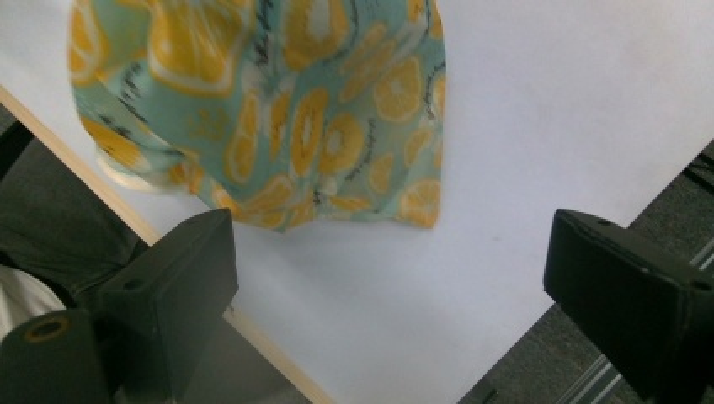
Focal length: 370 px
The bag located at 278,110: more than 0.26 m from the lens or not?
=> no
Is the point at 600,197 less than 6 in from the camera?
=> no
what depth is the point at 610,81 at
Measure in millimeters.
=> 315
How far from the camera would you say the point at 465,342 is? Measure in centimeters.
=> 32.7
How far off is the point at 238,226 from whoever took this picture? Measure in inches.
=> 13.2
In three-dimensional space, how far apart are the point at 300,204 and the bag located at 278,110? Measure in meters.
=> 0.077
